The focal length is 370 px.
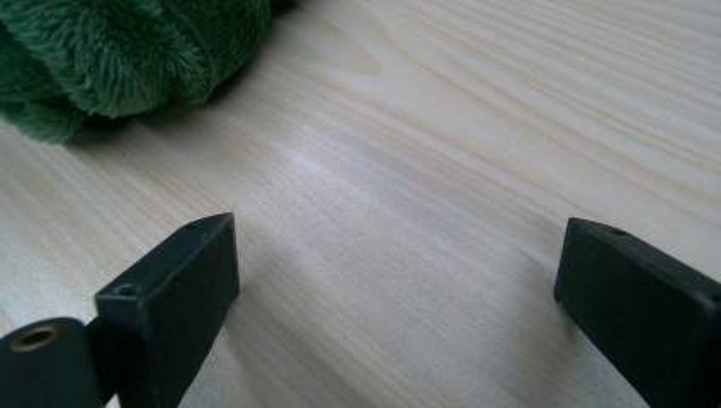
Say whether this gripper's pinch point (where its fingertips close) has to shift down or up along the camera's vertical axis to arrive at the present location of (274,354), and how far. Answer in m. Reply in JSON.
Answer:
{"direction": "down", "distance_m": 0.030}

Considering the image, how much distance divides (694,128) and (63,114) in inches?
8.12

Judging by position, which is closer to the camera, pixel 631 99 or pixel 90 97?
pixel 90 97

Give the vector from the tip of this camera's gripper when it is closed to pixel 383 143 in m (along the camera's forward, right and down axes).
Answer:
(0.012, -0.001, -0.029)

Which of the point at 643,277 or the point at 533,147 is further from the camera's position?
the point at 533,147

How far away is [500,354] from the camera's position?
0.09 m

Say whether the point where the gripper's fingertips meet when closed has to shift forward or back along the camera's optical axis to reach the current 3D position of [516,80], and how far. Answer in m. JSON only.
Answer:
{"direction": "forward", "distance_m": 0.025}

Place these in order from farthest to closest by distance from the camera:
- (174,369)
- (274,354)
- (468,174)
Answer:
(468,174)
(274,354)
(174,369)

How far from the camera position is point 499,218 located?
0.11 m

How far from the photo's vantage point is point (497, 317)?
98 millimetres

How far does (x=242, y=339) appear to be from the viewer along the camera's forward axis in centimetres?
9.6

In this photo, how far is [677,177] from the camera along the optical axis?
0.387ft

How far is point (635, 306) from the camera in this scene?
0.07 meters

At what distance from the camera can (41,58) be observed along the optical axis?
0.09 meters

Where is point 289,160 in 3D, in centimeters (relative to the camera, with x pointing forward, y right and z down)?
(12.2, -2.3, -1.5)

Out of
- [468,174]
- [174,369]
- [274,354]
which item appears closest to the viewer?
[174,369]

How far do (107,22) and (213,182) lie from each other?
0.164 ft

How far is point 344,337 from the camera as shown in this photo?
9.6cm

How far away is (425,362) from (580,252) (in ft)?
0.15

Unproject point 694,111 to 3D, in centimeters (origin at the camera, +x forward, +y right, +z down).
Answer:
(13.0, 11.9, -3.3)

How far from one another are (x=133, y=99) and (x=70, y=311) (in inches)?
2.43

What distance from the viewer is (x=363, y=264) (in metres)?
0.10

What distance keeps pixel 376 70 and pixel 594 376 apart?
11.8cm

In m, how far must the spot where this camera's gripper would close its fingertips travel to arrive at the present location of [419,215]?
0.01

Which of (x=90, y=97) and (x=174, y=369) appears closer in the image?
(x=174, y=369)

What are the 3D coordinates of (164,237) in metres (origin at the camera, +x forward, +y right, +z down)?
(0.110, -0.058, 0.010)

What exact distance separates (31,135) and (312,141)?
85 millimetres
